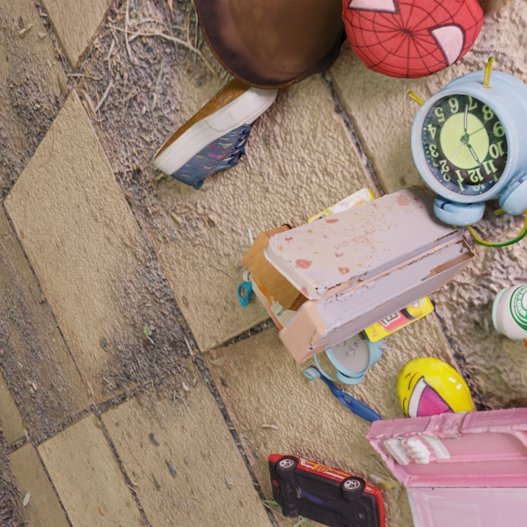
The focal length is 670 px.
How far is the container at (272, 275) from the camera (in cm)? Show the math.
Opposite edges: (276, 227), (295, 311)
Actual size ≈ 10.4 cm
Apparent size = √((295 - 276)² + (311 - 227)²) = 86 px
Depth = focal length × actual size / apparent size = 670 × 10.4 / 86 = 81.0 cm
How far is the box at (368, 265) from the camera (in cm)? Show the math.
Opposite edges: (280, 332), (464, 233)
Actual size ≈ 19.4 cm
Apparent size = √((464 - 280)² + (332 - 233)²) = 209 px
Depth = focal length × actual size / apparent size = 670 × 19.4 / 209 = 62.2 cm
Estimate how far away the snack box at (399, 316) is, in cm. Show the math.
Opposite edges: (337, 202), (404, 328)
Actual size ≈ 15.4 cm
Apparent size = √((404 - 337)² + (328 - 202)²) = 143 px
Depth = focal length × actual size / apparent size = 670 × 15.4 / 143 = 72.2 cm
